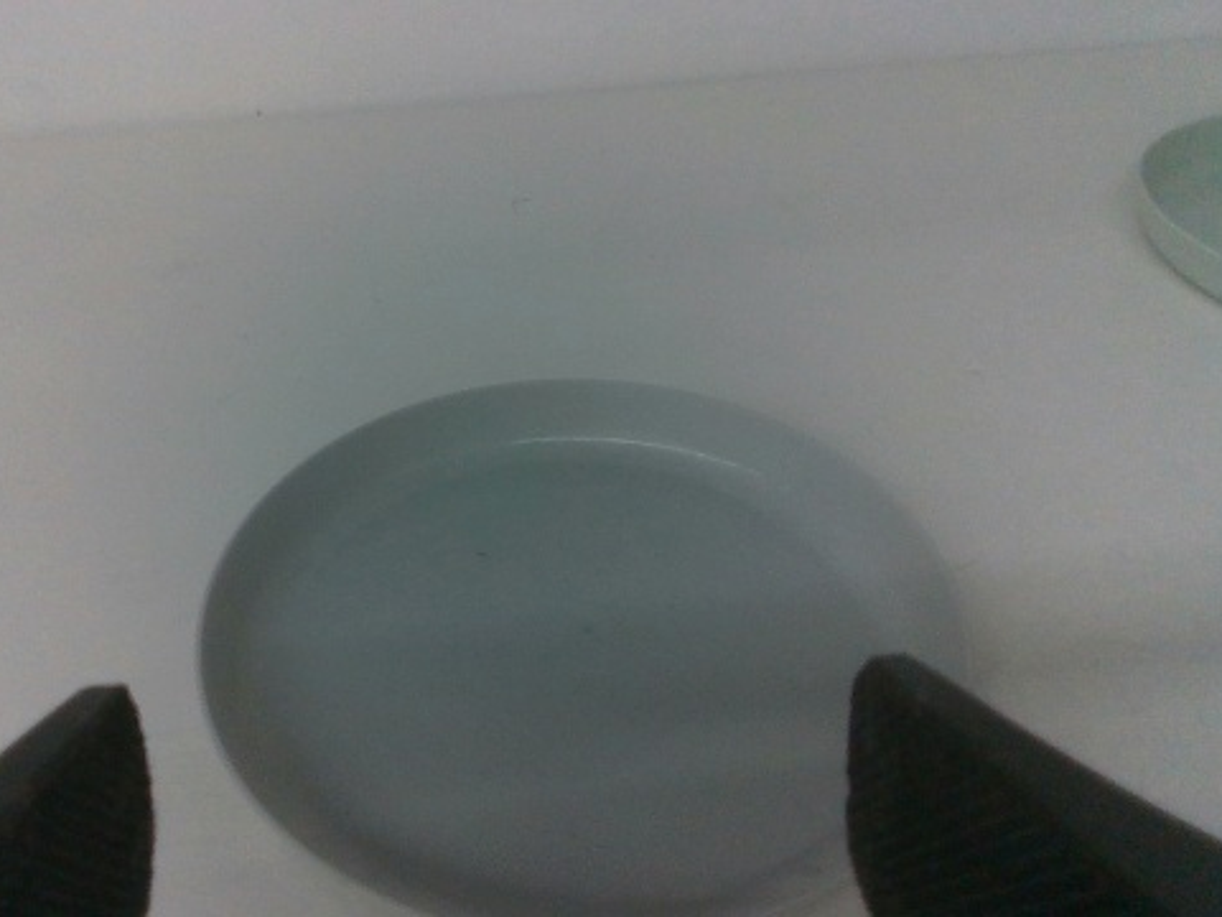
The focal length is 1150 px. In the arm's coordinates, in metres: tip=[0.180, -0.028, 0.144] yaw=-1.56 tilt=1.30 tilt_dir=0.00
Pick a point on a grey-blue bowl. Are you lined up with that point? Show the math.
Grey-blue bowl: pixel (548, 612)
Spot straight below the gripper: below the image
Error right in the image ≈ 0.019 m
Error up in the image ≈ 0.149 m
Image right, in the arm's axes = (cos(yaw), sin(yaw)) = (cos(-1.56), sin(-1.56)) = (0.011, -1.000)
Image up, in the arm's axes = (-sin(yaw), cos(yaw)) = (1.000, 0.011)
Move = error right * image right + error up * image up = 0.019 * (0.011, -1.000) + 0.149 * (1.000, 0.011) = (0.149, -0.017) m
Target = tip + move = (0.180, -0.028) + (0.149, -0.017) = (0.329, -0.045) m
Distance to move = sqrt(0.149^2 + (-0.017)^2) = 0.150 m
Lined up (within 0.02 m)? 0.150 >= 0.02, so no
